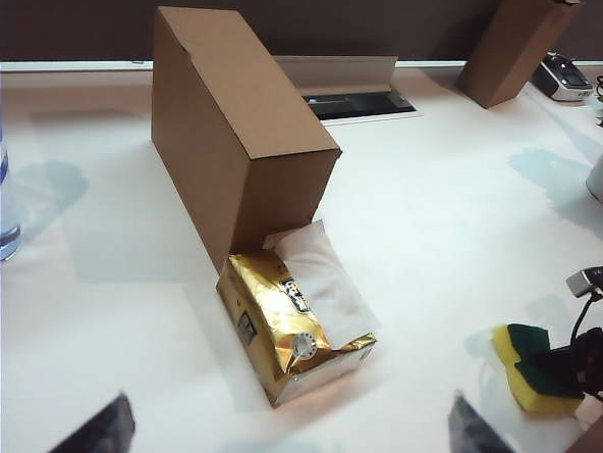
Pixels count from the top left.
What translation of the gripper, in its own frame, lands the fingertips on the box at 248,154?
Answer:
Left 63 millimetres, down 49 millimetres and forward 287 millimetres
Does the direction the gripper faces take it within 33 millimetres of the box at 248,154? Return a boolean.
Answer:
False
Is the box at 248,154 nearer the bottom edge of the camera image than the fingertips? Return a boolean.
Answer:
False
